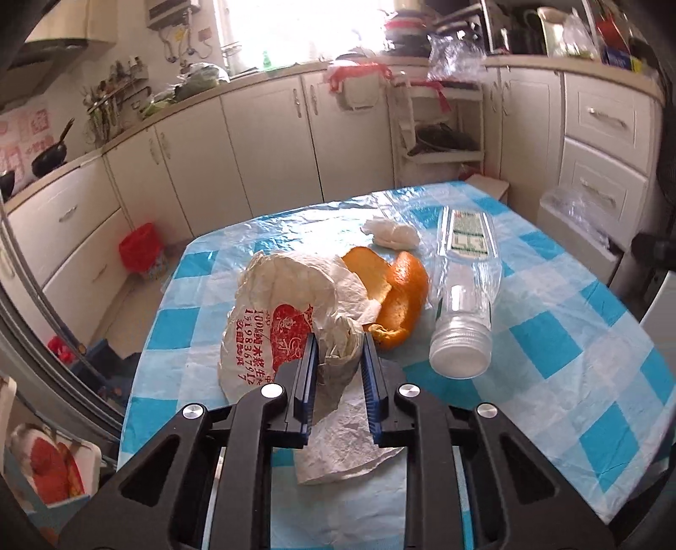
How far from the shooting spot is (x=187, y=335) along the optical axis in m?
0.217

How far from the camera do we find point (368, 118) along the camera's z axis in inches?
39.29

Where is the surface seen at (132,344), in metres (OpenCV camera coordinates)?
(-0.807, 0.273, 0.771)

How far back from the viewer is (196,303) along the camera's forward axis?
25.1 cm

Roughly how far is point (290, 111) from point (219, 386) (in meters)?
1.110

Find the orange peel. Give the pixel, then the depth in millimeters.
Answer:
[402, 292], 174 millimeters

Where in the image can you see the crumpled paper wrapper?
[287,313]

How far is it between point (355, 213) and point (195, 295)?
0.773 feet

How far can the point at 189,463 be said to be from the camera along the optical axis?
0.043m

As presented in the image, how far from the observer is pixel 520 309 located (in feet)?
0.603

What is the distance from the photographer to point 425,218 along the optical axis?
12.72 inches

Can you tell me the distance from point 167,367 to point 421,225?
0.320 m

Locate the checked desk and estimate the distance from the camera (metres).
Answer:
(549, 339), 0.153 metres

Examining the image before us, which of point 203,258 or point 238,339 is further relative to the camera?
point 203,258

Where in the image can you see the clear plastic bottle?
(465, 292)

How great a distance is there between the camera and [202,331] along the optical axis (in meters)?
0.220

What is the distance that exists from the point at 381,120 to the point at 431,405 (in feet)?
3.946

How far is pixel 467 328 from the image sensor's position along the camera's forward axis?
13.4cm

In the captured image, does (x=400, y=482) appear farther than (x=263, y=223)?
No

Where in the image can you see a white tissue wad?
(391, 233)

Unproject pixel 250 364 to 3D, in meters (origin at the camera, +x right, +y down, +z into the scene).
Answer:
(-0.052, 0.055, 0.147)

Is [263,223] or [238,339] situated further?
[263,223]
